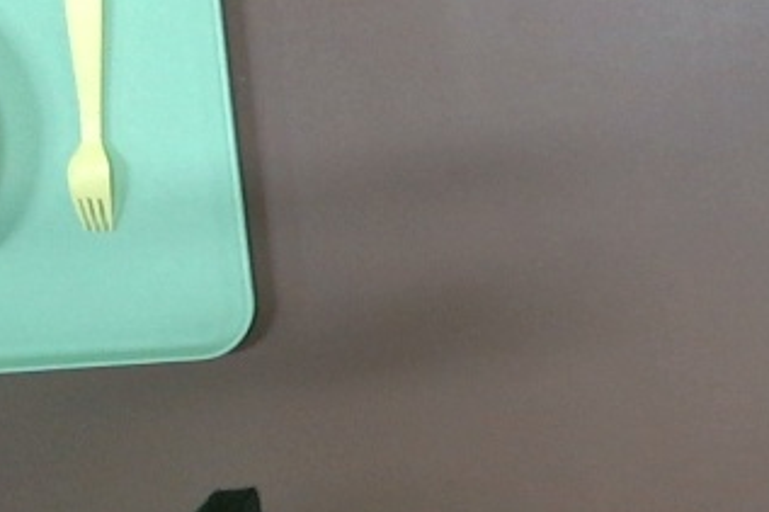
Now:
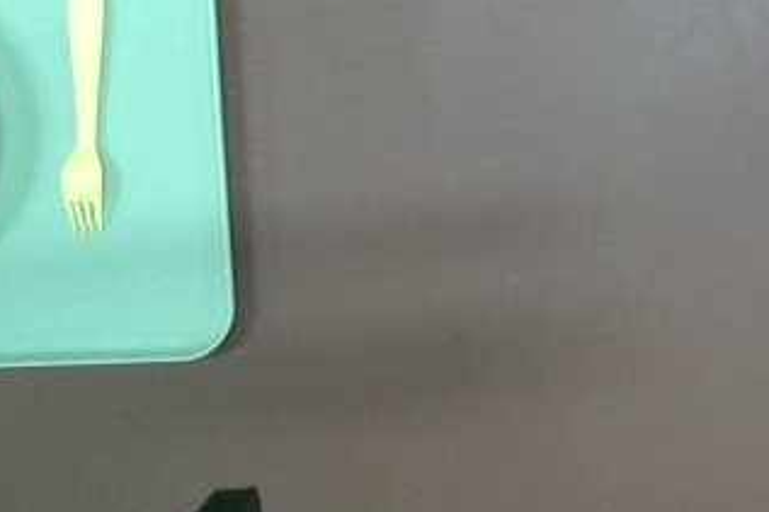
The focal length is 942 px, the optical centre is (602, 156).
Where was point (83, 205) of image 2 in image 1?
[92, 201]
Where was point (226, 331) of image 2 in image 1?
[247, 328]
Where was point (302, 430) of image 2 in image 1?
[328, 425]
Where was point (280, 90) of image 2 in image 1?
[290, 76]
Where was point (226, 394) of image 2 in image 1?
[249, 391]
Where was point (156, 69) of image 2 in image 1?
[160, 57]
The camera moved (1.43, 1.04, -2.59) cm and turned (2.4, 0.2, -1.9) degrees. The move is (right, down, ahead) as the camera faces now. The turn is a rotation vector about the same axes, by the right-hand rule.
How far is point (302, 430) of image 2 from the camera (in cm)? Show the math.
In image 1: (328, 425)
Lens distortion: small
With the camera's turn undone = (328, 425) rotated by (-2.4, -0.2, 1.9) degrees = (311, 459)
Shift in y = 459 - 430 = 29 px
Pixels from centre = 459 - 156 = 303 px
Depth = (focal length * move down - pixels from centre * move ahead) / shift = (942 * 1.04 - 303 * (-2.59)) / 29 = (979.68 - (-784.77)) / 29 = 1764.45 / 29 = 60.8 cm
